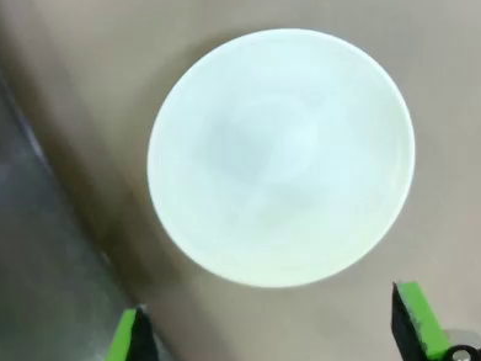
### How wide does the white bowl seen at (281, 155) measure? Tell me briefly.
It measures about 4.3 inches.

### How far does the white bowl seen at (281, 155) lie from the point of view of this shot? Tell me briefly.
About 7.3 inches from the camera.

